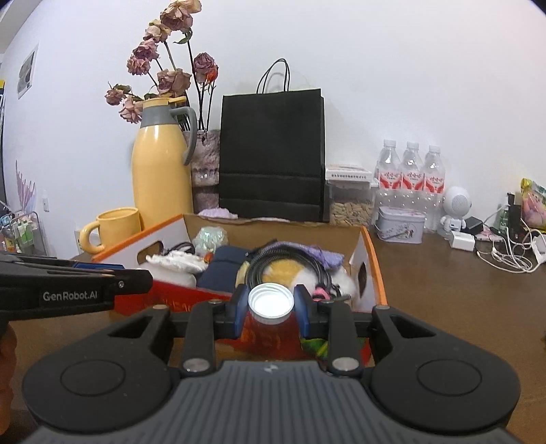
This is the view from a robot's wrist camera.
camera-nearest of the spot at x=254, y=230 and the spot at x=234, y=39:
the spot at x=254, y=230
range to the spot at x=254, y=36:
58.4 centimeters
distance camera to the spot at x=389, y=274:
38.4 centimeters
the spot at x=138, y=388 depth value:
4.2 centimeters
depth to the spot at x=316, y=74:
58.4 centimeters
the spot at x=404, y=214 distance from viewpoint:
50.5 centimeters
